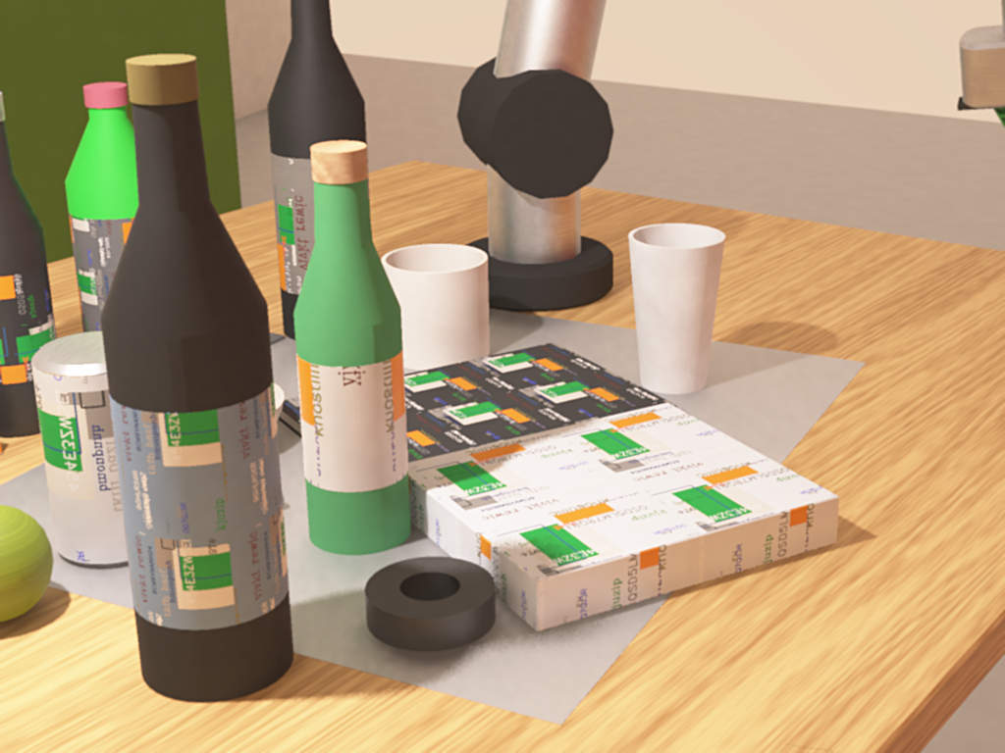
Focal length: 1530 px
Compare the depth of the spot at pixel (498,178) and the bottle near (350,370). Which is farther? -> The spot at pixel (498,178)
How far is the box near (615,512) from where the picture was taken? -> 85.8 cm
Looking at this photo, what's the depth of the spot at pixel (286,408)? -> 106.9 cm
